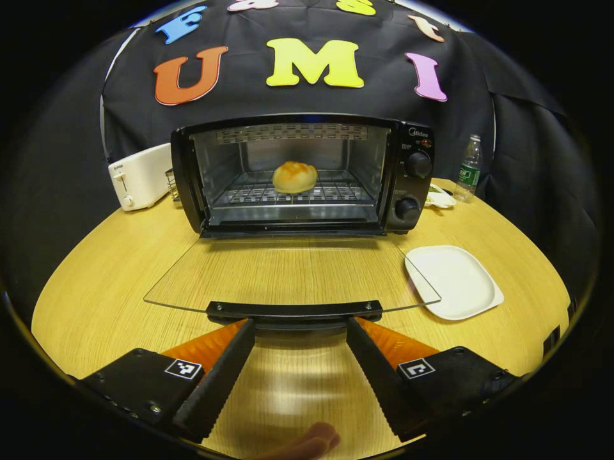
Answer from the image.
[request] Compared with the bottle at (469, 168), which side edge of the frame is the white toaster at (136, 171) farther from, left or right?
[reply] Right.
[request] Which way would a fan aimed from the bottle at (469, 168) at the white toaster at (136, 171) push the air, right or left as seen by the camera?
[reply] Left.
